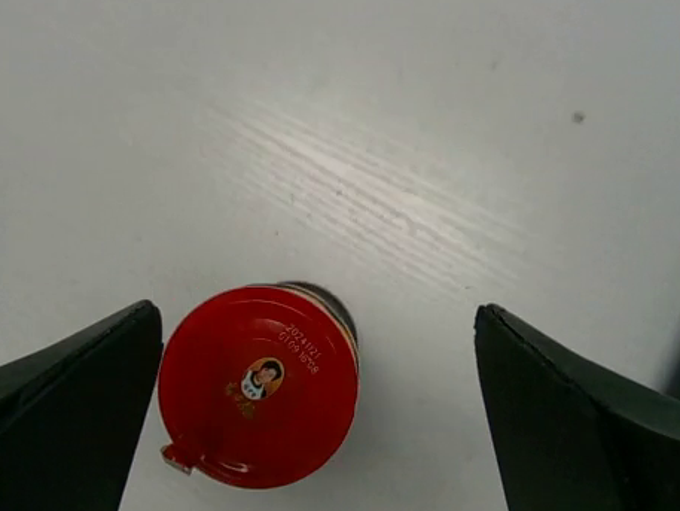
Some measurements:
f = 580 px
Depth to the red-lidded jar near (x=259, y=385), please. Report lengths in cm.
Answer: 18.6
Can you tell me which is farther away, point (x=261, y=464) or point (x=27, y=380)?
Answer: point (x=261, y=464)
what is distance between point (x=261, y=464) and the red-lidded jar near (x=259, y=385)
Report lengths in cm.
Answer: 2.5
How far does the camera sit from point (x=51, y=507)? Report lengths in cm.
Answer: 9.4
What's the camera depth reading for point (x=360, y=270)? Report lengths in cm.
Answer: 32.2
